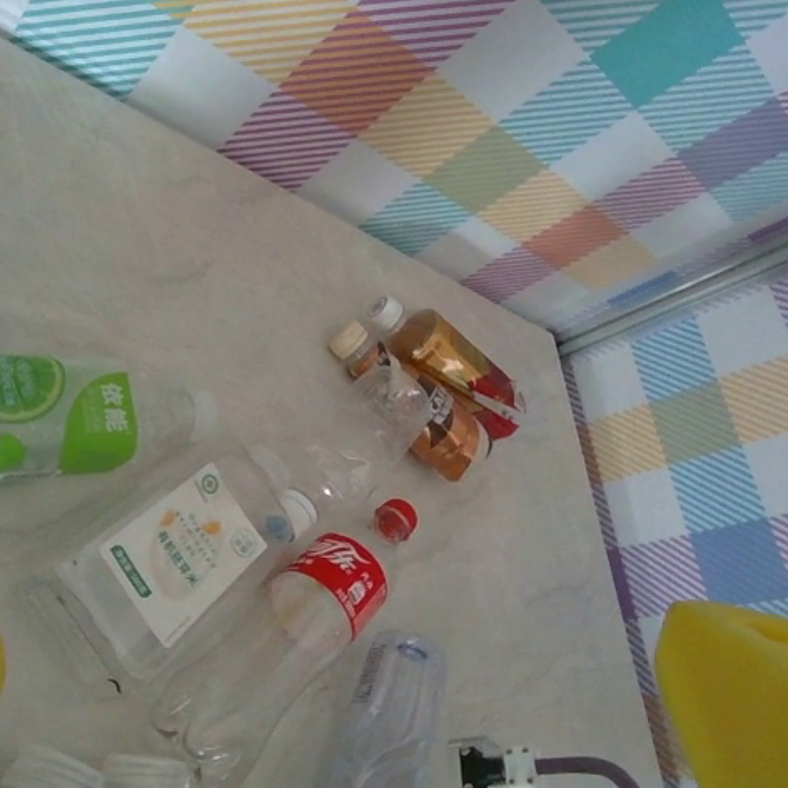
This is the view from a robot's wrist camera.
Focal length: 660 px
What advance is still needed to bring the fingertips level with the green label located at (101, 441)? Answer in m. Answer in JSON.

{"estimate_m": 0.217}

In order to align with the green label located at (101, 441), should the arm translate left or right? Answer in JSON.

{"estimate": "left"}

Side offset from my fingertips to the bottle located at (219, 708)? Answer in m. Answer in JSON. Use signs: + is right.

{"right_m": -0.058}

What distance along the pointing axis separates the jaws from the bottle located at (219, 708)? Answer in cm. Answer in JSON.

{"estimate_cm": 18.3}

